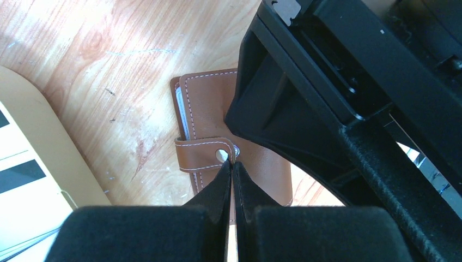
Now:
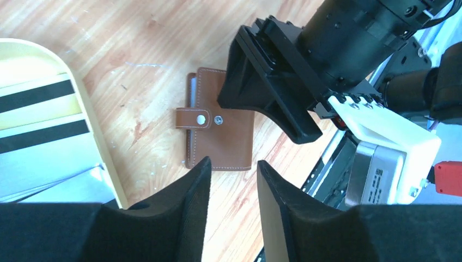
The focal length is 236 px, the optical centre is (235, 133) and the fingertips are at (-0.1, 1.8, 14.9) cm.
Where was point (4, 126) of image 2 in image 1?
out of view
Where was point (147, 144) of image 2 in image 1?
[157, 170]
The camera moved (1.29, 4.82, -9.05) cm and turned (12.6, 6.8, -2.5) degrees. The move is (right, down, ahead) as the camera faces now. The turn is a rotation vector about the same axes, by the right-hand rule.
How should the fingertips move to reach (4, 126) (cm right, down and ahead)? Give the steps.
Match in image 1: out of view, so can't triangulate
Depth: about 19.6 cm
Right of the camera: about -19.5 cm
Down from the camera: about -0.5 cm
Offset = (right, down, depth) - fingertips = (-19.5, -0.5, 19.6) - (-0.1, 1.8, 14.9) = (-19.4, -2.3, 4.7) cm
If I closed now, would that point be between the fingertips? no
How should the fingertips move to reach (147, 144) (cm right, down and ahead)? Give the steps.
Match in image 1: (157, 170)
Lens distortion: small
Without the rotation = (157, 170) rotated by (-12.6, -6.8, 2.5) degrees = (115, 225)
Shift in y = 225 - 144 = 81 px
Pixels from centre = 225 - 133 = 92 px
Depth = (focal length * move down - pixels from centre * move ahead) / shift = (236 * 4.82 - 92 * (-9.05)) / 81 = (1137.52 - (-832.6)) / 81 = 1970.12 / 81 = 24.3 cm
Right of the camera = (x - centre x) * depth / focal length = (147 - 235) * 24.3 / 236 = -9.1 cm
Down from the camera = (y - centre y) * depth / focal length = (144 - 133) * 24.3 / 236 = 1.1 cm
Offset = (right, down, depth) - fingertips = (-9.1, 1.1, 24.3) - (-0.1, 1.8, 14.9) = (-9.0, -0.7, 9.4) cm
If I closed now, would that point be between the fingertips? no
